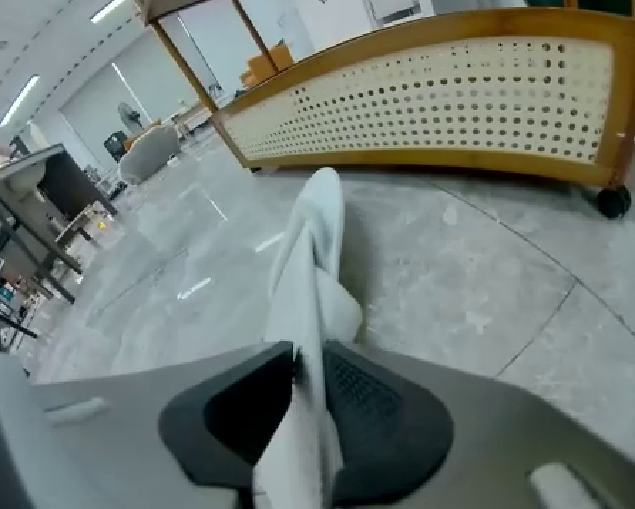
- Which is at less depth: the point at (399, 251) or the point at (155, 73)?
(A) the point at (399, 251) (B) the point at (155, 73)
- (A) the point at (399, 251)
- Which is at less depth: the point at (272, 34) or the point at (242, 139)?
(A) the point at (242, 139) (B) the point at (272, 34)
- (A) the point at (242, 139)
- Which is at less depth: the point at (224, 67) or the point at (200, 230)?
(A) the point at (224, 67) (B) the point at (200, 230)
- (B) the point at (200, 230)
